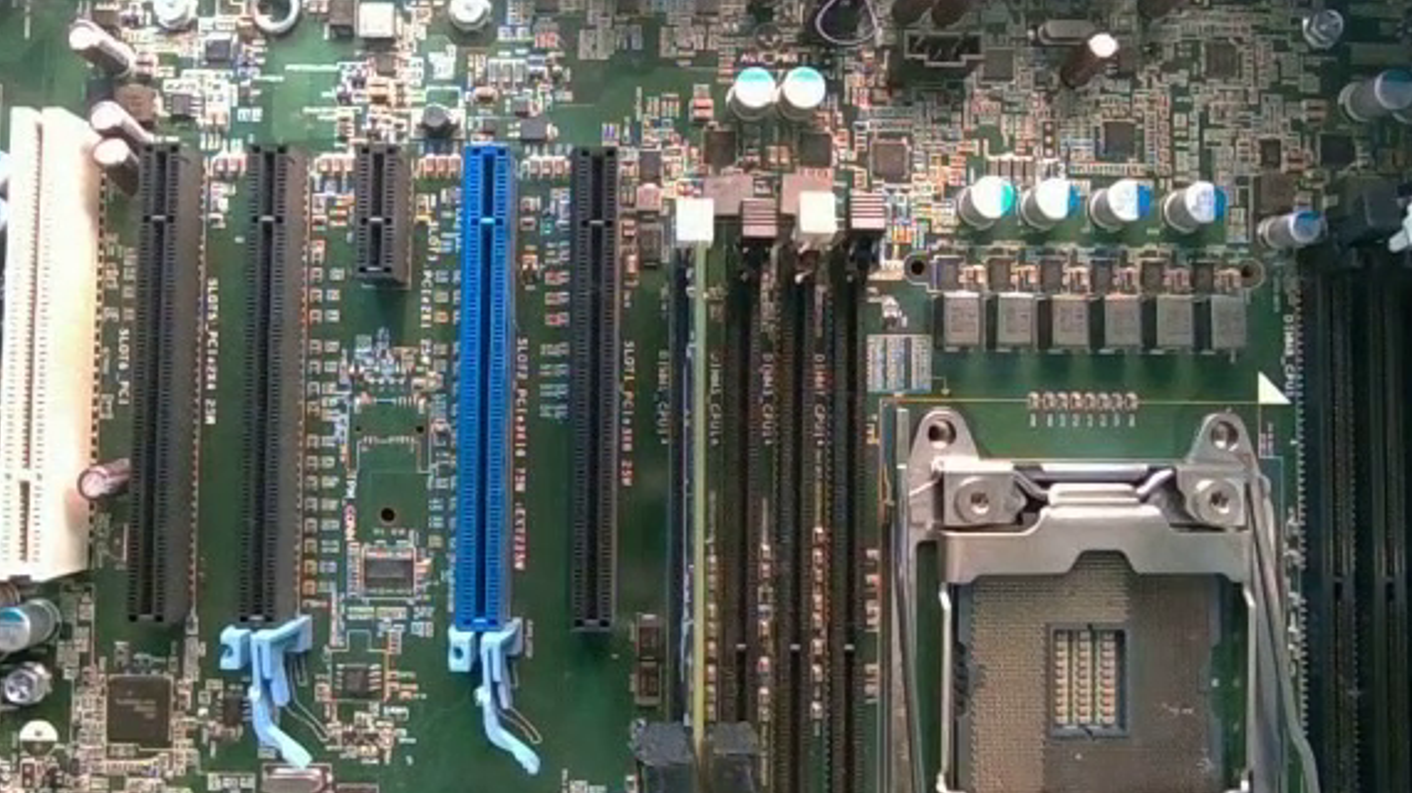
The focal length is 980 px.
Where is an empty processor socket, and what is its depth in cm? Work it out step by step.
Position in the image: (1101, 640)
Opposite edges: (969, 687), (1210, 687)
Apparent size = 1210 − 969 = 241 px
True size ≈ 4.7 cm
Depth = focal length × true size ÷ apparent size = 980 × 4.7 ÷ 241 = 19.1 cm
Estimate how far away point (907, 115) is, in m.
0.194
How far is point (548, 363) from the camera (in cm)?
19.1
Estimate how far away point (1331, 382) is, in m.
0.192
